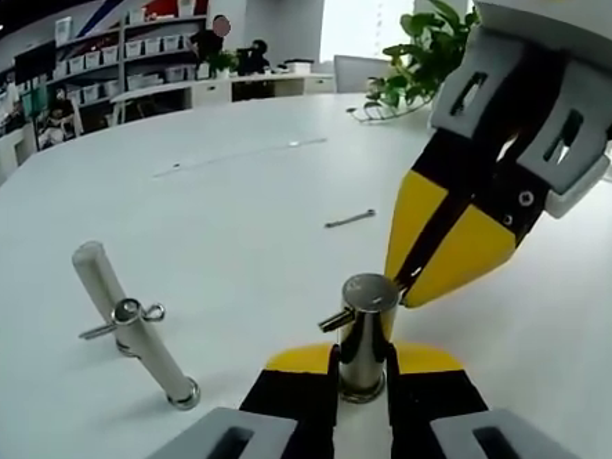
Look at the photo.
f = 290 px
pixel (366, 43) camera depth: 314.4 cm
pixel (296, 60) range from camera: 373.2 cm
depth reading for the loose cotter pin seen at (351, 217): 26.3 cm
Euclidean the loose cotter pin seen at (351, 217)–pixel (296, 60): 423.2 cm
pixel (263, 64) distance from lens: 334.7 cm
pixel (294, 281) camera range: 19.6 cm
